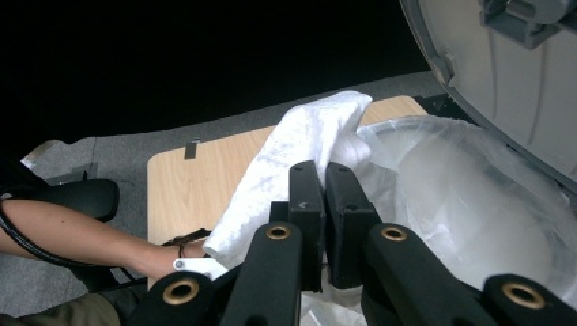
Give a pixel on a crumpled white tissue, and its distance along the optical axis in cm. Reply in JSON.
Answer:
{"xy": [300, 148], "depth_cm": 12.2}

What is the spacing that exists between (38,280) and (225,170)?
1051 mm

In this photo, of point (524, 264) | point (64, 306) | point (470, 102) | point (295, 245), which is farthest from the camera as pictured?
point (64, 306)

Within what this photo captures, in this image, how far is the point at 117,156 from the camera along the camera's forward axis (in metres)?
1.46

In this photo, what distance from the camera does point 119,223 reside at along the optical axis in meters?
1.22

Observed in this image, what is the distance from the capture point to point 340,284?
0.260 ft

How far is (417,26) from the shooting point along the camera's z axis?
23.1 cm

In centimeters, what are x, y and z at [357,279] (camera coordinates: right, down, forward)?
(1.8, 3.1, 7.9)

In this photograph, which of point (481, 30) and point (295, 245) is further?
point (481, 30)

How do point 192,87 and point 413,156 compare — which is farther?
point 192,87

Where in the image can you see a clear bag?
(470, 209)

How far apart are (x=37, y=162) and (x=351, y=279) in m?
1.83

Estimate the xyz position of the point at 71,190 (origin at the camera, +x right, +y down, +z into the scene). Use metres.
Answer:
(-0.359, 0.047, 0.487)

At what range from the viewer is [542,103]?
181mm

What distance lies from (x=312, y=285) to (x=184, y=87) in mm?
1263

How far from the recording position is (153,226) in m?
0.49

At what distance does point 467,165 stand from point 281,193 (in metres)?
0.23

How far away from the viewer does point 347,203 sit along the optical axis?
78 mm

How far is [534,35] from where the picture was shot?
0.11m
